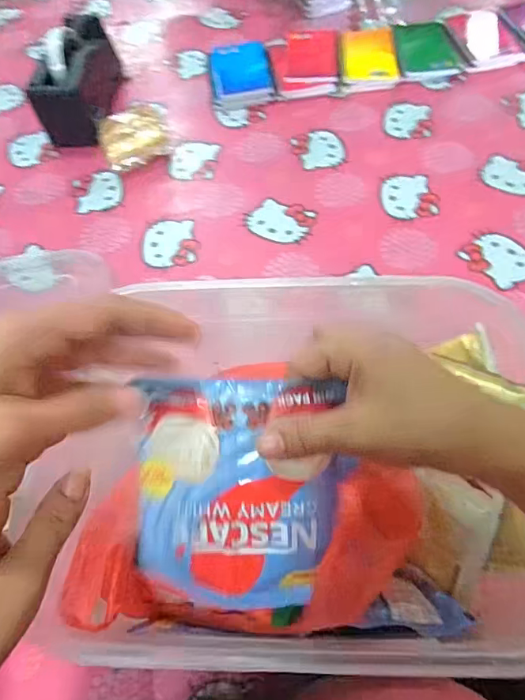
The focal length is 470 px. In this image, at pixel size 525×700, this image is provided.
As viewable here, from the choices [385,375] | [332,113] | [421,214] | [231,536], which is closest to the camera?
[385,375]

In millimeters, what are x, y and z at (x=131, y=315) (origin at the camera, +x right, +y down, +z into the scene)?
(-63, -16, 223)

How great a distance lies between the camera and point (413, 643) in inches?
10.59

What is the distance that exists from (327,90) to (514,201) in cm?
32.5

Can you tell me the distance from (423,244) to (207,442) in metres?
0.440

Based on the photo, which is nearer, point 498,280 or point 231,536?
point 231,536

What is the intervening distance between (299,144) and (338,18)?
0.344 m

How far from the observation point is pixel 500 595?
0.334 meters

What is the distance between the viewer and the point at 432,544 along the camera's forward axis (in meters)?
0.337

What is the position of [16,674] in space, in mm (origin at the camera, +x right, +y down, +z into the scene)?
(-210, 276, 398)

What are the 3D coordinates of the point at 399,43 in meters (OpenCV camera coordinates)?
(0.219, -0.489, 0.745)

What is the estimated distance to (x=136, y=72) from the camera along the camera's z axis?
792mm

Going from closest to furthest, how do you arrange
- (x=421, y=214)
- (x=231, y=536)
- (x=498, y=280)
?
1. (x=231, y=536)
2. (x=498, y=280)
3. (x=421, y=214)

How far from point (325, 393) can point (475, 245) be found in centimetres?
41.5

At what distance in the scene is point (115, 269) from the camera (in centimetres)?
58.9

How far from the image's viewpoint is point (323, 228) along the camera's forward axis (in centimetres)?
60.3

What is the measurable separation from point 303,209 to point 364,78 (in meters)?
0.270

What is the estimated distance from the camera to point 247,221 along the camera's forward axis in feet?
2.026

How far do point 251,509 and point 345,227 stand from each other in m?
0.436

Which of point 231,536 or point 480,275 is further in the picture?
point 480,275

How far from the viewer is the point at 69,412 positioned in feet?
0.657

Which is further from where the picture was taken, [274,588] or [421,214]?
[421,214]

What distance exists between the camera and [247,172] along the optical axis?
662 mm
